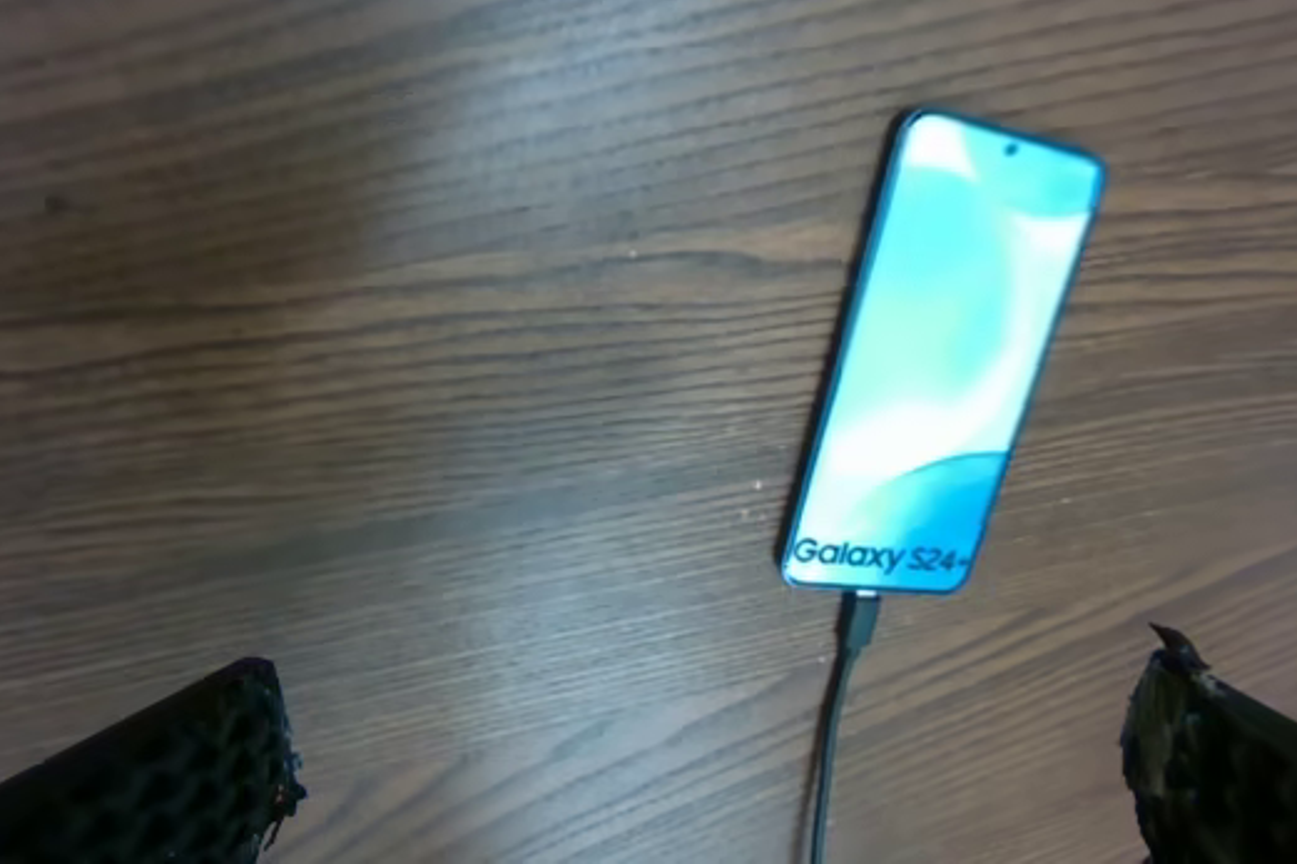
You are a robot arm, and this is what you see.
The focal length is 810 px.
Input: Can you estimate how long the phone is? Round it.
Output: 16 cm
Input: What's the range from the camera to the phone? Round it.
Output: 25 cm
